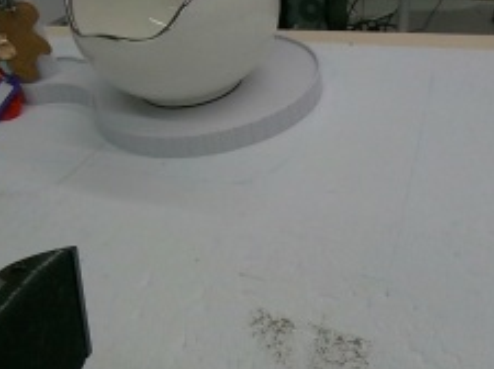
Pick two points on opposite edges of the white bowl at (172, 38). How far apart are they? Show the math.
Actual size ≈ 11.5 cm
Opposite edges: (77, 43), (268, 43)
Apparent size = 268 − 77 = 191 px
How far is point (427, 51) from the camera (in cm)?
37.0
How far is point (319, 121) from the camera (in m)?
0.312
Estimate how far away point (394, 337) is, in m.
0.187
